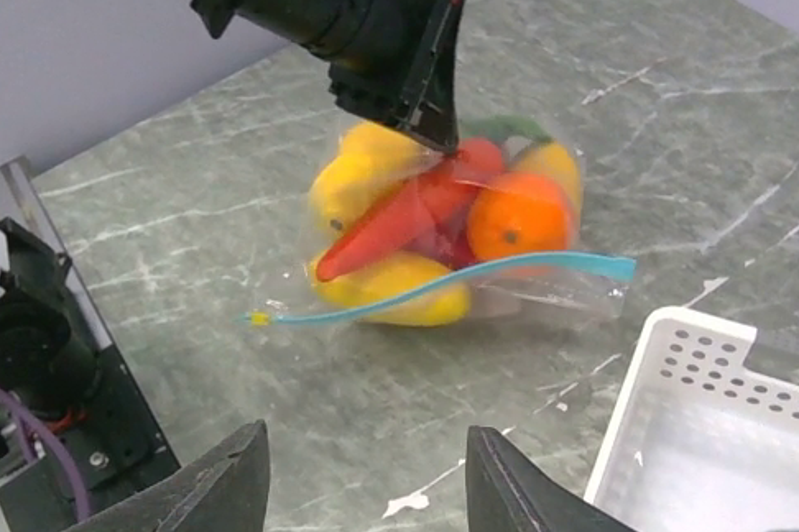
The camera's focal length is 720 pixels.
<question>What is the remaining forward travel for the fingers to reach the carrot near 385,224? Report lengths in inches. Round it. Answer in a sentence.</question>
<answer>The remaining forward travel before the fingers are even with the carrot near 385,224 is 13 in.</answer>
